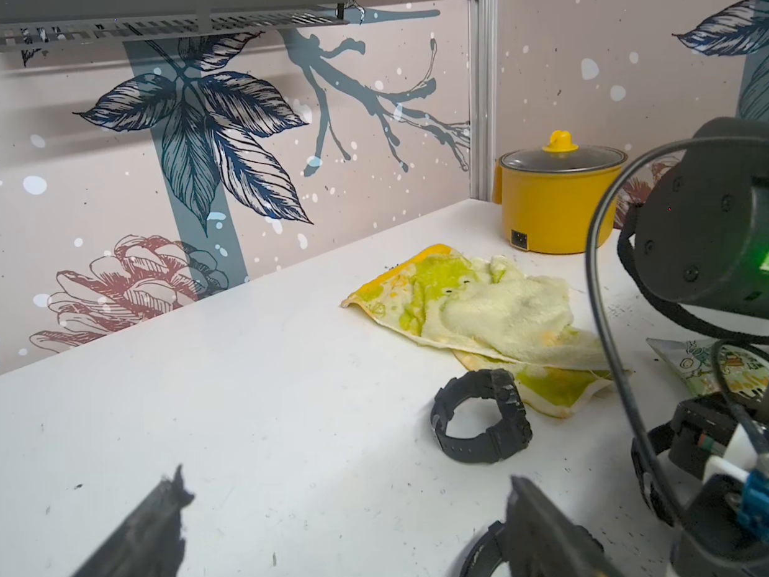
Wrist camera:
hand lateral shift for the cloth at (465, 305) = Right: 5.9 inches
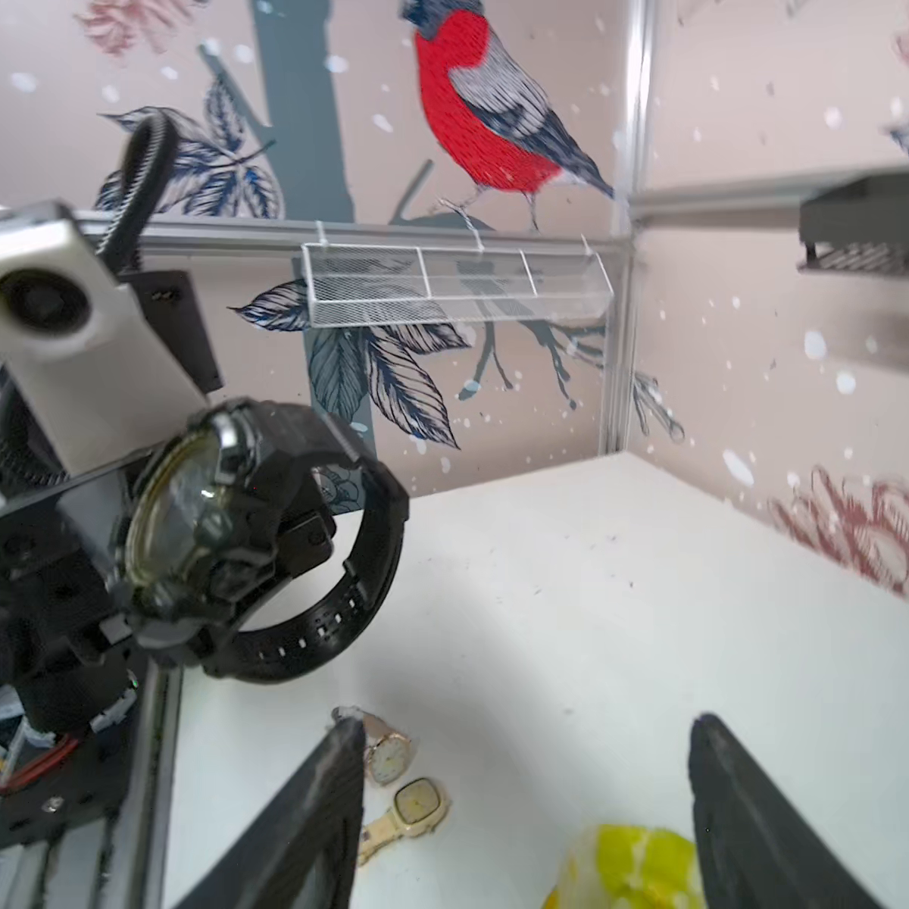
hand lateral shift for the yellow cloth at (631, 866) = Right: 1.9 inches
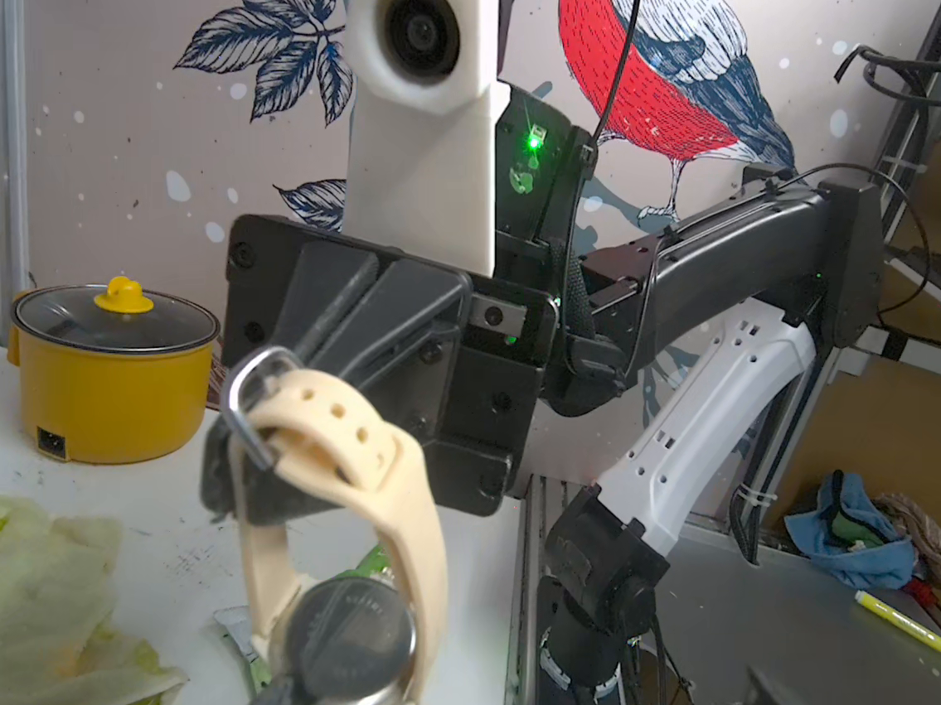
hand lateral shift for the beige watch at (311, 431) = Left: 1.4 inches
